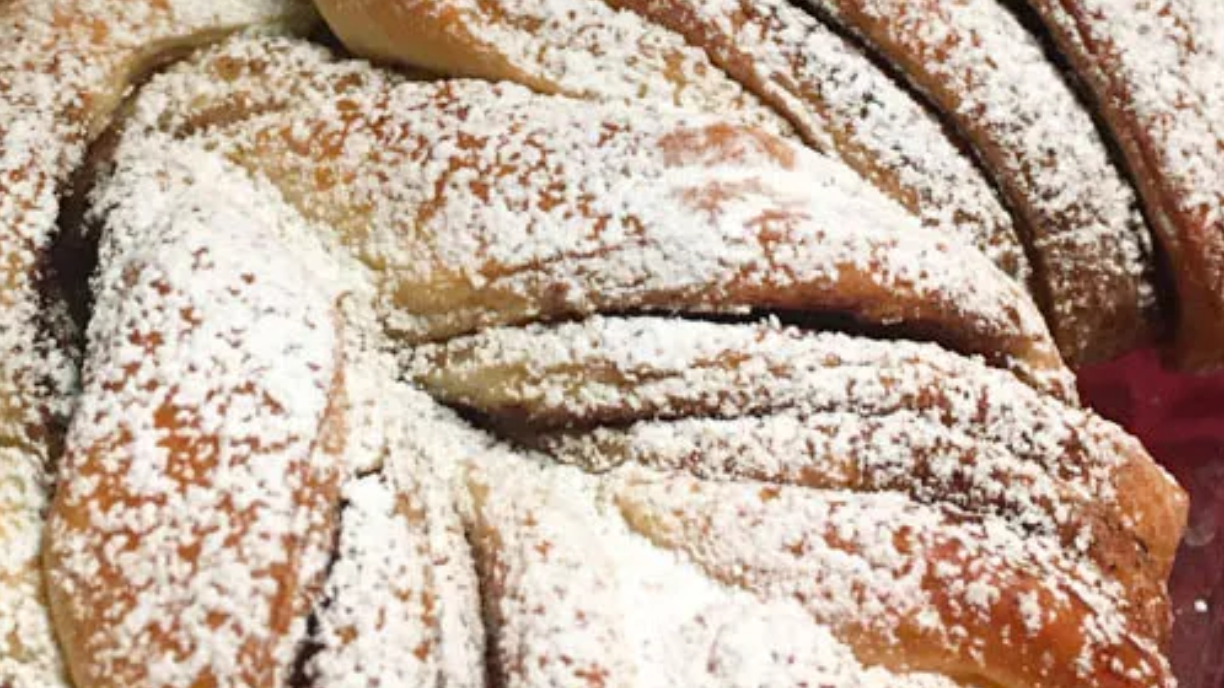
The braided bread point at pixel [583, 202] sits 0.355 m from the camera.
